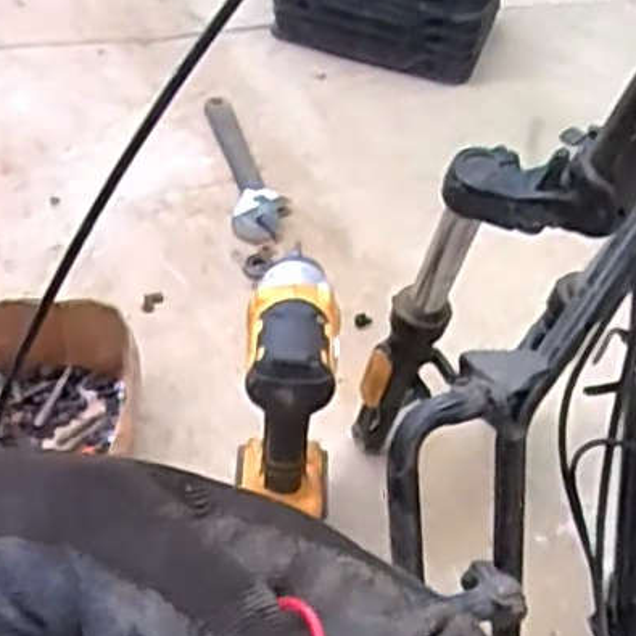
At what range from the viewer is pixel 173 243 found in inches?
41.97

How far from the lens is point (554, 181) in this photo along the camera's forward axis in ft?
1.96

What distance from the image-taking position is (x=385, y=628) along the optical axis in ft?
0.60

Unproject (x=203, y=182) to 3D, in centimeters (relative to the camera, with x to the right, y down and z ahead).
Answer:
(-13.6, -16.1, 114.1)

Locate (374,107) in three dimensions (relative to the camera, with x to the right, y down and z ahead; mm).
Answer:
(78, -294, 1328)

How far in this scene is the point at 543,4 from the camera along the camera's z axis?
161.5cm

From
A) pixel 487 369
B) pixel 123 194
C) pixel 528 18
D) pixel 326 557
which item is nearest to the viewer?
pixel 326 557

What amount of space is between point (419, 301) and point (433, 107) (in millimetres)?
627

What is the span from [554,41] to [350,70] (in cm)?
45.1

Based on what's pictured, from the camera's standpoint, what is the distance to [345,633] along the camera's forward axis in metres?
0.18

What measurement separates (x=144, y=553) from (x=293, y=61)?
1.29 meters

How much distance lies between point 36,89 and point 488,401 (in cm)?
93.7

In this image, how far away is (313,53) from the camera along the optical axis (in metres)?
1.38

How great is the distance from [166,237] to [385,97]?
1.412ft

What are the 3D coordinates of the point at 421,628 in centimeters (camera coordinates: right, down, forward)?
(1.9, 5.8, 18.6)

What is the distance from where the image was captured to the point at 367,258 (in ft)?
3.56

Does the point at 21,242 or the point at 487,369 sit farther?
the point at 21,242

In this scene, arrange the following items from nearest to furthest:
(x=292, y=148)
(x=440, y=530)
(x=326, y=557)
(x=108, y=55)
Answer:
(x=326, y=557)
(x=440, y=530)
(x=292, y=148)
(x=108, y=55)

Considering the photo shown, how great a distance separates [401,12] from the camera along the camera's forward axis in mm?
1317

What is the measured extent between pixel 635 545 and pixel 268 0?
1013mm

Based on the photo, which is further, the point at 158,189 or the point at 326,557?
the point at 158,189

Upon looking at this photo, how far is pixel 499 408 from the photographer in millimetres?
535

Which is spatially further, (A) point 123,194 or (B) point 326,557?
(A) point 123,194
